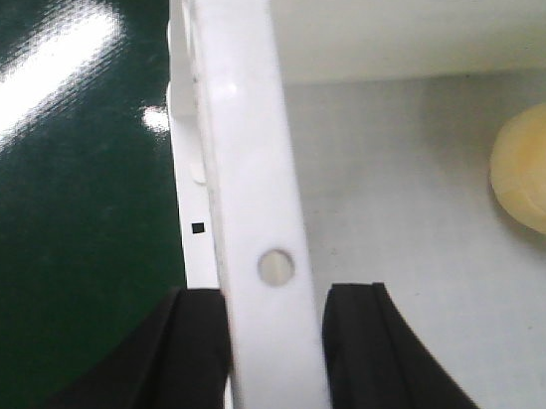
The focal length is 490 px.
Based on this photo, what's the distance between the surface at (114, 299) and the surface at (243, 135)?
It comes to 23.2 cm.

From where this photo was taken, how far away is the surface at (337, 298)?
I'd estimate 9.5 cm.

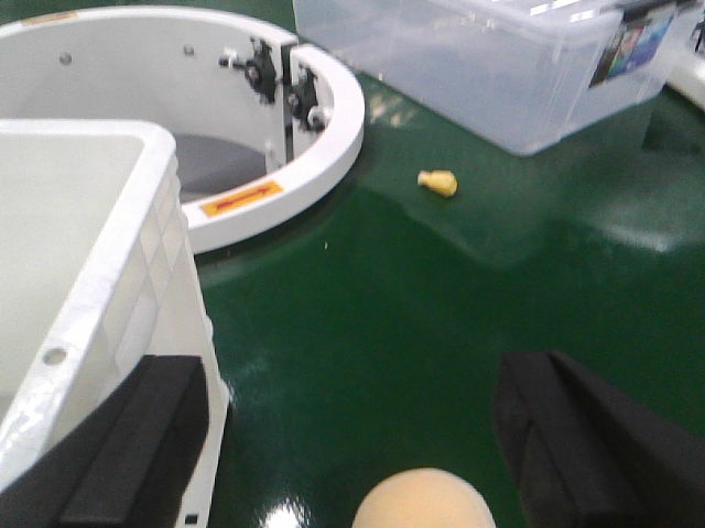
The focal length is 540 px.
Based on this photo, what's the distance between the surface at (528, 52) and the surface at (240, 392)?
It comes to 47.3 cm.

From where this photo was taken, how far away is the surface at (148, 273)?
I'd estimate 23.5 cm.

